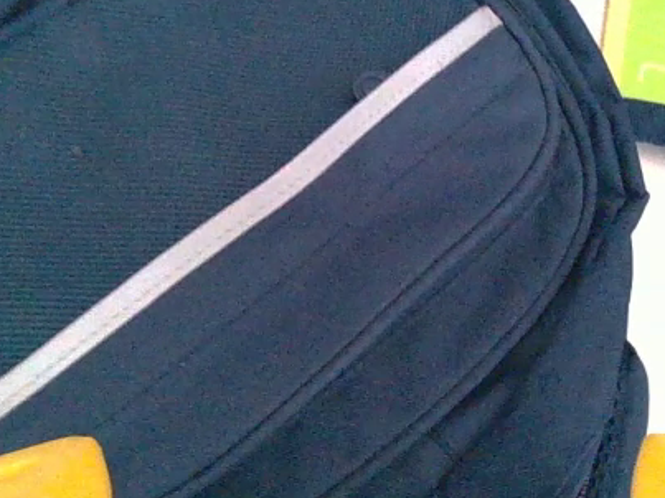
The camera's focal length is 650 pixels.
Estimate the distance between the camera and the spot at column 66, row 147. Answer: ~20.5 cm
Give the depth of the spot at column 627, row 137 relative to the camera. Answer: ~24.2 cm
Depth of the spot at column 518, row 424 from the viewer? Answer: ~20.1 cm
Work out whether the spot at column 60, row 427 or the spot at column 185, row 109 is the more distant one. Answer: The spot at column 185, row 109
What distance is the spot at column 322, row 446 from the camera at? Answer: ~19.7 cm
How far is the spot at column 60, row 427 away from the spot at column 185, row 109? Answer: ~10.3 cm
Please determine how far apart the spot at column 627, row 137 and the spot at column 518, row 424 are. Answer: ~11.9 cm
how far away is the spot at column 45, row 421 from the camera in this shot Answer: ~18.1 cm
